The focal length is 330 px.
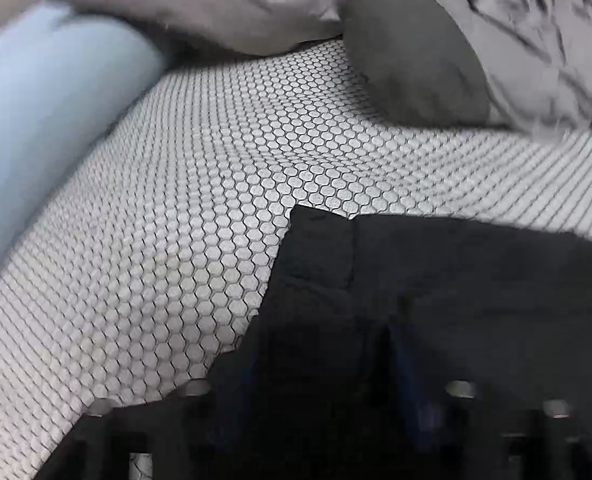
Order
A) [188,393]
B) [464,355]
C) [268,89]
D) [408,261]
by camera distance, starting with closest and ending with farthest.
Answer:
[188,393]
[464,355]
[408,261]
[268,89]

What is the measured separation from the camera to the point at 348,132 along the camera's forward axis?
0.230 metres

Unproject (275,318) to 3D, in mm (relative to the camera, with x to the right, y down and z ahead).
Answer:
(-9, 33, 138)

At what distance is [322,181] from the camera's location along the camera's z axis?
200mm

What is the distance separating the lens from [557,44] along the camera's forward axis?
223 millimetres

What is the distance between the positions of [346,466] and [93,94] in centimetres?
33.9

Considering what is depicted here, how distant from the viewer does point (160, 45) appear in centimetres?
29.5

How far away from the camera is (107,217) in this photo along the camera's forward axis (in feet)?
0.646

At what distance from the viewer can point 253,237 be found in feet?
0.583

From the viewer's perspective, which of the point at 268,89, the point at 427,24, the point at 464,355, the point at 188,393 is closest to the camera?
the point at 188,393

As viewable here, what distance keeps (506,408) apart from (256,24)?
34.7 cm

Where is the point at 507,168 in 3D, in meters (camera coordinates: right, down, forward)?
(0.150, -0.053, 0.199)

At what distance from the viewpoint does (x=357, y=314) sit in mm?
138

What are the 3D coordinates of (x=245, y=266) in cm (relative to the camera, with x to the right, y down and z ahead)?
(-2.5, 1.3, 16.6)

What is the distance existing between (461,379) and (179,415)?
0.077 m

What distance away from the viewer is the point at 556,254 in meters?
0.148

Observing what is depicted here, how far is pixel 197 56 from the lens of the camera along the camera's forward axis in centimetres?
33.5

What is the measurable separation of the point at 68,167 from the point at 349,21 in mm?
280

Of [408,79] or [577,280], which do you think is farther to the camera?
[408,79]

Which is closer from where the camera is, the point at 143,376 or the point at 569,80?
the point at 143,376

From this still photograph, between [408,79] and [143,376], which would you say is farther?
[408,79]

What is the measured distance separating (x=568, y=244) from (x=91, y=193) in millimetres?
329

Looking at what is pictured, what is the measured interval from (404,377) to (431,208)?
0.399ft
